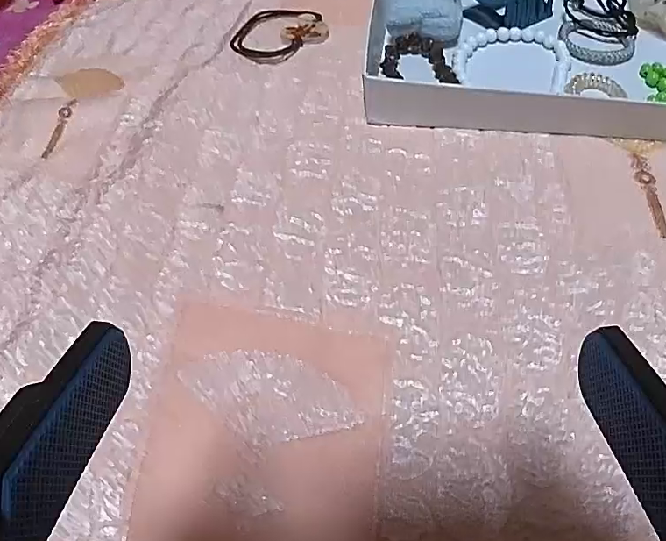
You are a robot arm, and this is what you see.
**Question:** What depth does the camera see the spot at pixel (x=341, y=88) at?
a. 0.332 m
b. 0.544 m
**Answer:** a. 0.332 m

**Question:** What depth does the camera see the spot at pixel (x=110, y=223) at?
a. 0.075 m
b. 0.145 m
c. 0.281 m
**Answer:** c. 0.281 m

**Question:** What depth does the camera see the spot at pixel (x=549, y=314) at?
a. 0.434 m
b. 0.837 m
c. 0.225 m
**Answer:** c. 0.225 m

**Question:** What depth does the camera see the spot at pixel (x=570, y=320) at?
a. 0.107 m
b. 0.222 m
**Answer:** b. 0.222 m

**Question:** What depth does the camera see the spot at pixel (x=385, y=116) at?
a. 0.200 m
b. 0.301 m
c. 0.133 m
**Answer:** b. 0.301 m

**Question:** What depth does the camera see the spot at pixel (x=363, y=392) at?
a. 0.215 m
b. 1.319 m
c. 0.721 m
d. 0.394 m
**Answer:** a. 0.215 m

